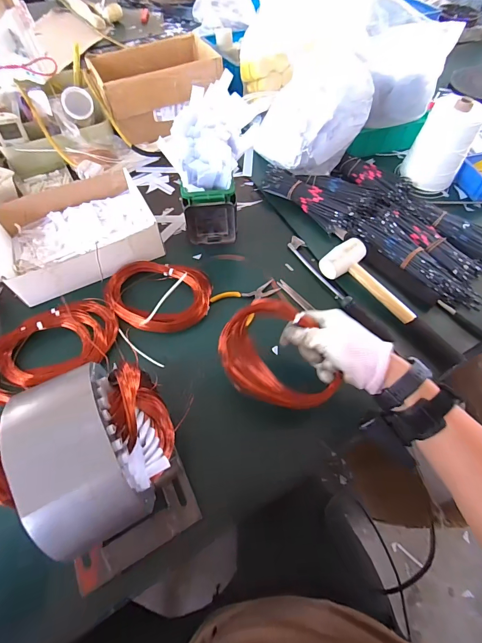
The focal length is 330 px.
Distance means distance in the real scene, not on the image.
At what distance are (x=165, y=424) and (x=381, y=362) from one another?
256 millimetres

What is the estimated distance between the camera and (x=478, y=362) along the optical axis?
3.138ft

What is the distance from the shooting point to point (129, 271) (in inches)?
22.45

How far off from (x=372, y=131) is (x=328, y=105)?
0.606 feet

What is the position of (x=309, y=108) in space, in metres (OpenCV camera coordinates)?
(0.138, -0.430, 0.628)

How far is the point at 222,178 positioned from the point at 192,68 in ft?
1.336

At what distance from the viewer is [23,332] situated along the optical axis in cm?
52.5

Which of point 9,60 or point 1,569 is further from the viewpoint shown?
point 9,60

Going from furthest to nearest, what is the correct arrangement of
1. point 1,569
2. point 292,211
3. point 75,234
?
point 292,211, point 75,234, point 1,569

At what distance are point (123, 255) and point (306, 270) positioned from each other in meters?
0.318

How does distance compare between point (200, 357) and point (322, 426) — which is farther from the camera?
point (322, 426)

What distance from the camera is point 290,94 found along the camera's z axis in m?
0.679

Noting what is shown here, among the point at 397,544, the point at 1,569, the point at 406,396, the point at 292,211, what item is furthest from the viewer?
the point at 397,544

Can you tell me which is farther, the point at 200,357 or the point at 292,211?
the point at 292,211

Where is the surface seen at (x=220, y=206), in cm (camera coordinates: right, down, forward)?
(-3.4, -19.5, 54.3)

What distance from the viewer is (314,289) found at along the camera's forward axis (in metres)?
0.589

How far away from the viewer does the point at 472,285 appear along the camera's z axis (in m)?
0.573

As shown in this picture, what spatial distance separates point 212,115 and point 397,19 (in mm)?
510

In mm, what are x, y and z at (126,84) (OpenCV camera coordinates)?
(-243, -510, 679)

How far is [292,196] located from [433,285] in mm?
317

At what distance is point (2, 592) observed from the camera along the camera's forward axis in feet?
1.332

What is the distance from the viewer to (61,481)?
0.876ft

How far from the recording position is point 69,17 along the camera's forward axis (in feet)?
3.899
